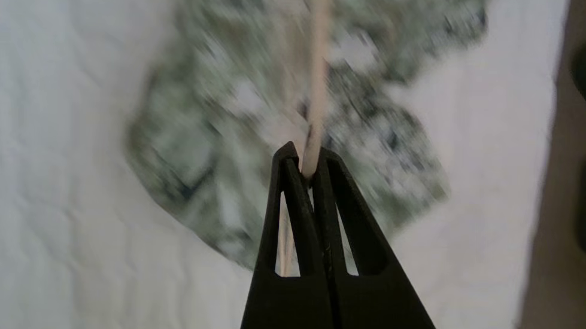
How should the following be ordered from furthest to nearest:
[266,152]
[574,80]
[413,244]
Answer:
[574,80] → [413,244] → [266,152]

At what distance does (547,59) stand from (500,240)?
0.729 ft

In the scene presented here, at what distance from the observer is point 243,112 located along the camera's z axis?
40.1cm

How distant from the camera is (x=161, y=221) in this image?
0.44m

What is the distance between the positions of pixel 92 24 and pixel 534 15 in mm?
504

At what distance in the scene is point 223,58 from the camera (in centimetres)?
39.8

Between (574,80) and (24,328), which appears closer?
(24,328)

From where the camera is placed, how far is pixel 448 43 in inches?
16.58

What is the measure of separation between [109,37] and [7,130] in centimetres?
15.7

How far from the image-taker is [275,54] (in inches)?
15.52

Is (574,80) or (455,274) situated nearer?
(455,274)

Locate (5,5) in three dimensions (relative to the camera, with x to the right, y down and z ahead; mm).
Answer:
(-319, -176, 415)

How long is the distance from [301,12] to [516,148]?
30.4 cm

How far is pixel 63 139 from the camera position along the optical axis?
42.8cm

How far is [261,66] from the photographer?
398mm

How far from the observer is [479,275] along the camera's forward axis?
0.48 m

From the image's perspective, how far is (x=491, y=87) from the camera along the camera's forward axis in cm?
45.2

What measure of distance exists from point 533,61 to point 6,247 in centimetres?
65.3

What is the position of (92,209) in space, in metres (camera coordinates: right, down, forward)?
(-0.233, 0.052, 0.435)

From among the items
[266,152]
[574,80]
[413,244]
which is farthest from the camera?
[574,80]

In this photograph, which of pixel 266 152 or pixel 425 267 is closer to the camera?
pixel 266 152

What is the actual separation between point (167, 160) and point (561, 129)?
107.7cm

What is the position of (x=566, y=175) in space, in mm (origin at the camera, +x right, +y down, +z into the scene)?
(745, 31, 1067)
